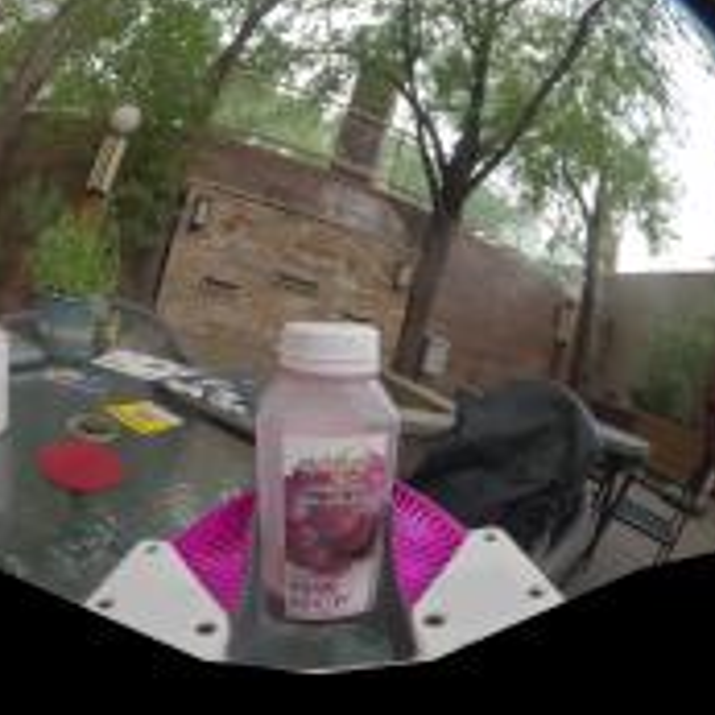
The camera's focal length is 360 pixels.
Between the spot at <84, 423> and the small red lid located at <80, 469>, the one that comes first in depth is the small red lid located at <80, 469>.
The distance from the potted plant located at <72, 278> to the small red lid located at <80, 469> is 0.40 meters.
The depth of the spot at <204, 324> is 3.11 meters.
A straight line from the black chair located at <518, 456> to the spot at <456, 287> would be 4.04 meters long.
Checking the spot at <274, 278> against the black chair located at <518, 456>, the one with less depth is the black chair located at <518, 456>.
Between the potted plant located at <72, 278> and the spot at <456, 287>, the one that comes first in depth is the potted plant located at <72, 278>.
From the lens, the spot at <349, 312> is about 3.78 meters away.
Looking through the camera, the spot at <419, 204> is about 3.99 meters away.
